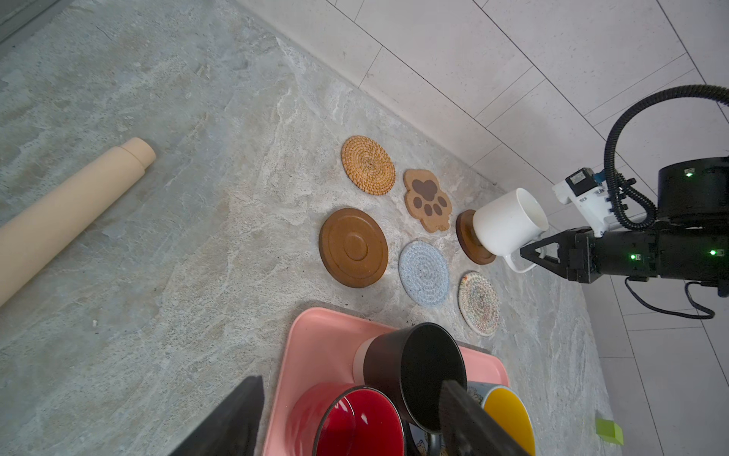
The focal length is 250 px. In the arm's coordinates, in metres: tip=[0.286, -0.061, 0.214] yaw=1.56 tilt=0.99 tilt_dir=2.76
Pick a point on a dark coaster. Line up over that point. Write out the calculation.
Dark coaster: pixel (353, 243)
Going straight down, the gripper lands at: (249, 377)
Offset right in the image ≈ 0.115 m
Offset up in the image ≈ 0.159 m
Image right, in the arm's axes = (cos(yaw), sin(yaw)) = (cos(1.56), sin(1.56)) = (0.011, 1.000)
Image up, in the arm's axes = (-sin(yaw), cos(yaw)) = (-1.000, 0.011)
Move = offset right × image right + offset up × image up = 0.115 × (0.011, 1.000) + 0.159 × (-1.000, 0.011) = (-0.158, 0.117) m
New position = tip + move = (0.286, -0.061) + (-0.158, 0.117) = (0.128, 0.056) m
Distance to move = √((-0.158)² + 0.117²) = 0.197 m
Lined up before the move (within 0.02 m)? 0.197 ≥ 0.02, so no
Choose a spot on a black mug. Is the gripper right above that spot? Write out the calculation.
Black mug: pixel (414, 358)
Going straight down, the gripper lands at: (249, 377)
Offset right in the image ≈ 0.174 m
Offset up in the image ≈ 0.016 m
Image right, in the arm's axes = (cos(yaw), sin(yaw)) = (cos(1.56), sin(1.56)) = (0.011, 1.000)
Image up, in the arm's axes = (-sin(yaw), cos(yaw)) = (-1.000, 0.011)
Move = offset right × image right + offset up × image up = 0.174 × (0.011, 1.000) + 0.016 × (-1.000, 0.011) = (-0.014, 0.174) m
New position = tip + move = (0.286, -0.061) + (-0.014, 0.174) = (0.272, 0.113) m
Distance to move = √((-0.014)² + 0.174²) = 0.175 m
Lined up (within 0.02 m)? 0.175 ≥ 0.02, so no
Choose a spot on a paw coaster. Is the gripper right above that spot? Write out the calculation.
Paw coaster: pixel (426, 200)
Going straight down, the gripper lands at: (249, 377)
Offset right in the image ≈ 0.273 m
Offset up in the image ≈ 0.273 m
Image right, in the arm's axes = (cos(yaw), sin(yaw)) = (cos(1.56), sin(1.56)) = (0.011, 1.000)
Image up, in the arm's axes = (-sin(yaw), cos(yaw)) = (-1.000, 0.011)
Move = offset right × image right + offset up × image up = 0.273 × (0.011, 1.000) + 0.273 × (-1.000, 0.011) = (-0.270, 0.276) m
New position = tip + move = (0.286, -0.061) + (-0.270, 0.276) = (0.016, 0.215) m
Distance to move = √((-0.270)² + 0.276²) = 0.386 m
Lined up (within 0.02 m)? 0.386 ≥ 0.02, so no
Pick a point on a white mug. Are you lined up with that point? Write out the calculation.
White mug: pixel (510, 220)
Going straight down, the gripper lands at: (249, 377)
Offset right in the image ≈ 0.365 m
Offset up in the image ≈ 0.213 m
Image right, in the arm's axes = (cos(yaw), sin(yaw)) = (cos(1.56), sin(1.56)) = (0.011, 1.000)
Image up, in the arm's axes = (-sin(yaw), cos(yaw)) = (-1.000, 0.011)
Move = offset right × image right + offset up × image up = 0.365 × (0.011, 1.000) + 0.213 × (-1.000, 0.011) = (-0.209, 0.367) m
New position = tip + move = (0.286, -0.061) + (-0.209, 0.367) = (0.077, 0.306) m
Distance to move = √((-0.209)² + 0.367²) = 0.422 m
Lined up (within 0.02 m)? 0.422 ≥ 0.02, so no
